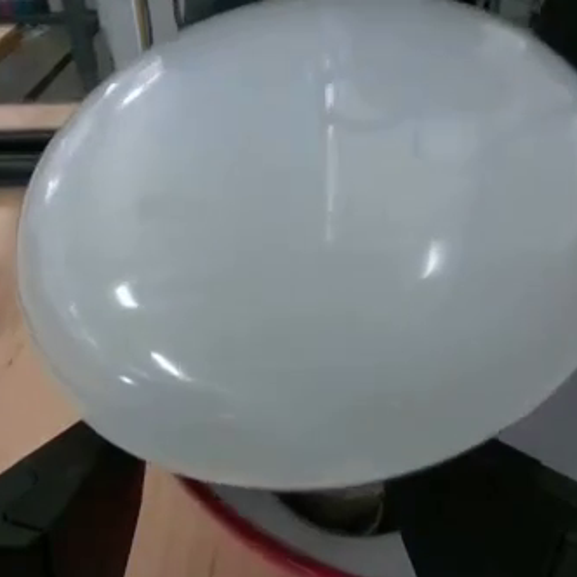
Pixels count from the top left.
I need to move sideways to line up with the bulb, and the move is 0.6 cm to the right.
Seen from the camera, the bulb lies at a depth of 7.5 cm.
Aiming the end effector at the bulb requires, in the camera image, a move up.
